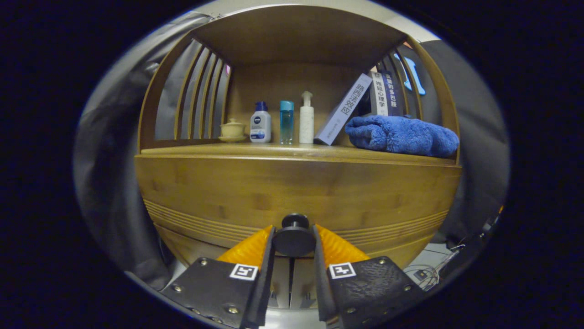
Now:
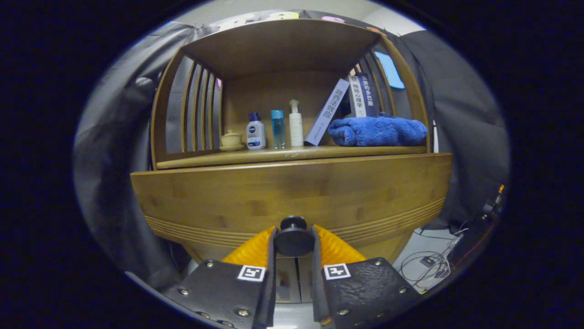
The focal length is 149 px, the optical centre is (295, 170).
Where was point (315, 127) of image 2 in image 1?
[330, 123]
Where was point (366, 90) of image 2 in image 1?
[389, 89]
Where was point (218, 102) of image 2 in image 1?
[224, 90]
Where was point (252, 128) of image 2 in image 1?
[258, 118]
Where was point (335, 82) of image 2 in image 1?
[355, 77]
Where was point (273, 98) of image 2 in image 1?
[283, 90]
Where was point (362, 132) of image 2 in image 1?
[396, 135]
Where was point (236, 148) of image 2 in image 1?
[237, 139]
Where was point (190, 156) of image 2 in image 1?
[185, 144]
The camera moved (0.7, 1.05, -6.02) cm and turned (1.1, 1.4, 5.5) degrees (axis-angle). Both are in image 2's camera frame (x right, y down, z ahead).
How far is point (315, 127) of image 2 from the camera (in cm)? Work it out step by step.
In image 1: (330, 123)
Lens distortion: too large to triangulate
Estimated depth ≈ 37.9 cm
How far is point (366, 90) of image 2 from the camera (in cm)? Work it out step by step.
In image 1: (389, 89)
Lens distortion: too large to triangulate
Estimated depth ≈ 34.9 cm
